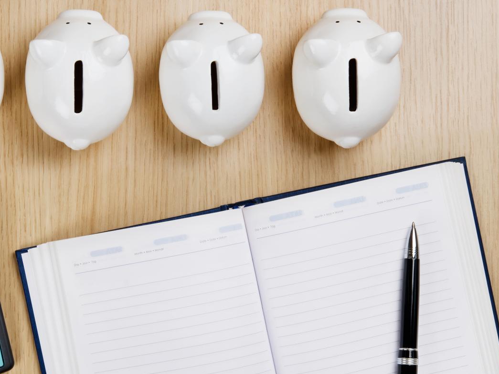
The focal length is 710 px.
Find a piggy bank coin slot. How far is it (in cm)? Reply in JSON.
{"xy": [352, 85], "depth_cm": 44.1}
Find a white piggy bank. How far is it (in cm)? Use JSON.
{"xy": [346, 77], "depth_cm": 43.5}
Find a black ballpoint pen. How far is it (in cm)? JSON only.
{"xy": [408, 341], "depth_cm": 46.7}
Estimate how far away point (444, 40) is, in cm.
49.8
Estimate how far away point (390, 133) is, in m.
0.49
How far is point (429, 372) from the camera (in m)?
0.47
